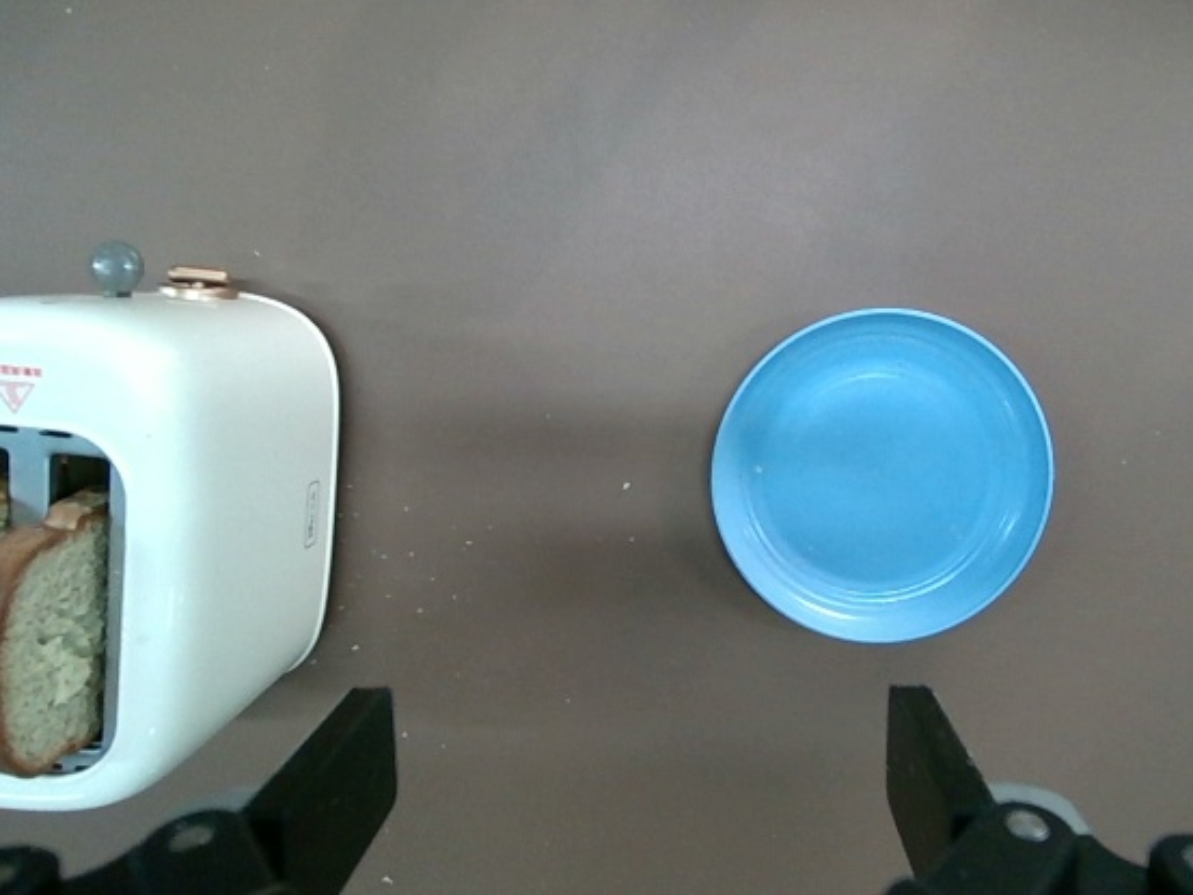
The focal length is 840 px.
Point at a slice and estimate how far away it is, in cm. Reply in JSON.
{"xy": [55, 559], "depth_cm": 32.9}
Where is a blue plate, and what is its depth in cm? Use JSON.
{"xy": [885, 469], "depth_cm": 50.4}
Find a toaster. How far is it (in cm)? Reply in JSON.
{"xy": [184, 397], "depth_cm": 34.9}
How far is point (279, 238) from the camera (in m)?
0.491
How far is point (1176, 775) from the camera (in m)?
0.534
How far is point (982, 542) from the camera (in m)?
0.504
